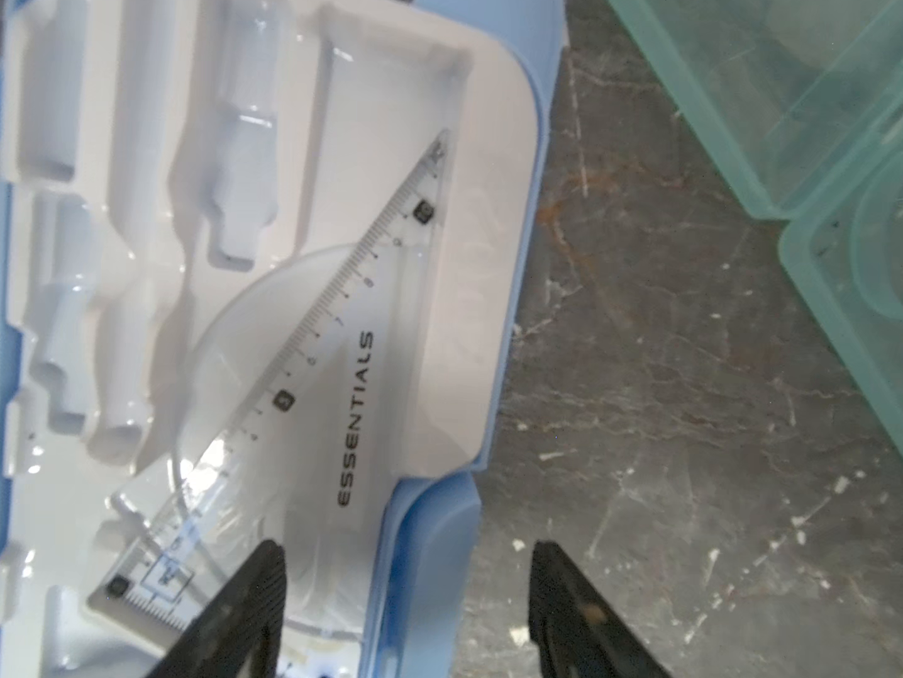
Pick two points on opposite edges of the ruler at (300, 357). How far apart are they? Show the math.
Actual size ≈ 11.9 cm
Endpoints: (131, 629), (443, 130)
Apparent size = √((443 − 131)² + (629 − 130)²) = 589 px
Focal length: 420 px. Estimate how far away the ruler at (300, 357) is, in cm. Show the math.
Depth = focal length × actual size ÷ apparent size = 420 × 11.9 ÷ 589 = 8.5 cm
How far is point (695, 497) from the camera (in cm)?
12.8
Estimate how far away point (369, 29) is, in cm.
7.6
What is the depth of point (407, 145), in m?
0.081
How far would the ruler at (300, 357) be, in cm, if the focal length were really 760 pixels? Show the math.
Depth = focal length × actual size ÷ apparent size = 760 × 11.9 ÷ 589 = 15.4 cm
